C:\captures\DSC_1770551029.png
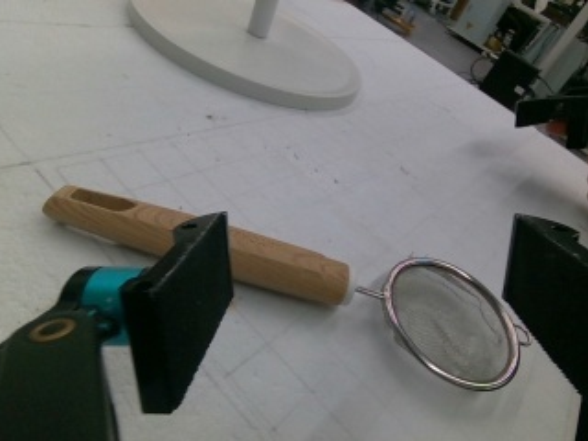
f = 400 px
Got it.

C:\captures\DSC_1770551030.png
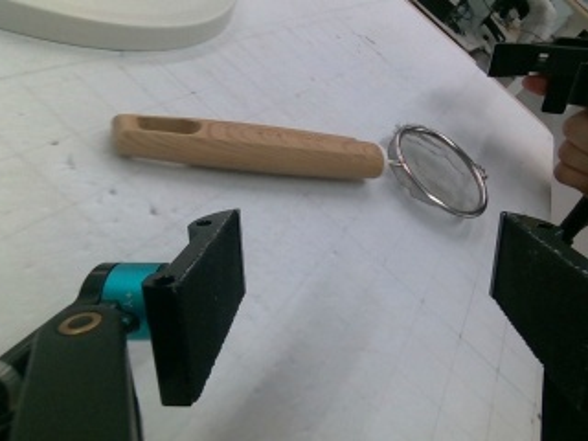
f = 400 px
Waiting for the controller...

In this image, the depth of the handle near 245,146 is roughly 16.2 centimetres.
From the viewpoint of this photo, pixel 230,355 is 12.6 centimetres away.
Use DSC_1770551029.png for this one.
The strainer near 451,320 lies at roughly 20.0 centimetres from the camera.
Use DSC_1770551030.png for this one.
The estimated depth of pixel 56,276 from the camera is 11.7 centimetres.
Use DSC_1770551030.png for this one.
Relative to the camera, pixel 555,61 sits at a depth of 27.6 centimetres.
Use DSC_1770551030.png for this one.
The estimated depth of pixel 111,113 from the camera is 16.1 centimetres.
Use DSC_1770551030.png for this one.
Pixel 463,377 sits 16.3 centimetres from the camera.
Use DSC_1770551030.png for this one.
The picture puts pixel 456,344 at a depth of 17.3 centimetres.
